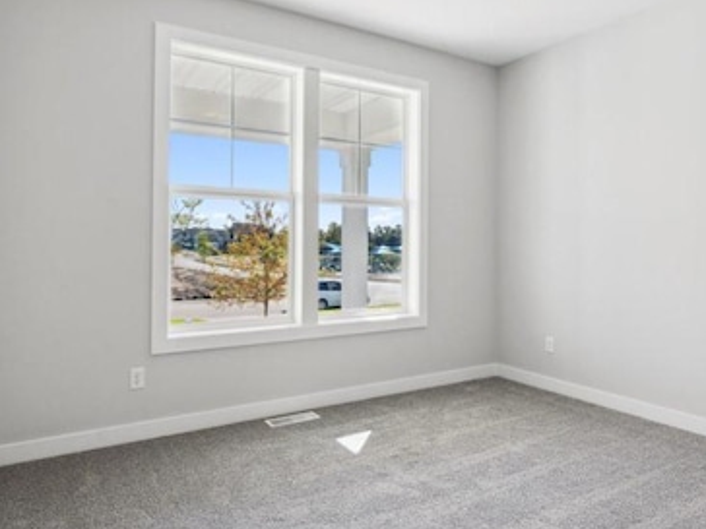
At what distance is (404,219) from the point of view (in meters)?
4.50

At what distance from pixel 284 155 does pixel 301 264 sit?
30.2 inches

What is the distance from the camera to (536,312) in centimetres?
449

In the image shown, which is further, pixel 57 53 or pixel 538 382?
pixel 538 382

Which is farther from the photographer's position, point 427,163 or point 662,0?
point 427,163

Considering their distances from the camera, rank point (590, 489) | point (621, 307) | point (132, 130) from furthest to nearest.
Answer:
1. point (621, 307)
2. point (132, 130)
3. point (590, 489)

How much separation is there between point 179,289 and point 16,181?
3.54ft

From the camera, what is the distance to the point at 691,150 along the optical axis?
3.39 metres

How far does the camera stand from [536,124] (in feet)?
14.6

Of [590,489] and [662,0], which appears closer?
[590,489]

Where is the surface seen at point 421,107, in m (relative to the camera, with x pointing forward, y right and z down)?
(4.39, 0.55, -1.24)

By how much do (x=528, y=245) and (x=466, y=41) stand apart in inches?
66.1

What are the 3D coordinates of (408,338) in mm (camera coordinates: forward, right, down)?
(4377, 434, 568)

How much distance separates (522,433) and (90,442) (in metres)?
2.47

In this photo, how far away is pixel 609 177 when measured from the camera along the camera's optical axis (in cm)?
390

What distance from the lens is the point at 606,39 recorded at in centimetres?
387

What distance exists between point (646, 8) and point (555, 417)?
2.74 m

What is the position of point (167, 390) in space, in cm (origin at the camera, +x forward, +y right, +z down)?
(340, -109, 74)

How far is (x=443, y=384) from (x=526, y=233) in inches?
55.3

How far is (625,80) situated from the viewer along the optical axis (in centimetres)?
375

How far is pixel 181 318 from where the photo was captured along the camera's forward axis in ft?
11.7

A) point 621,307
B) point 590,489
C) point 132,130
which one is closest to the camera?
point 590,489

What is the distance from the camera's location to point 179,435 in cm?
339
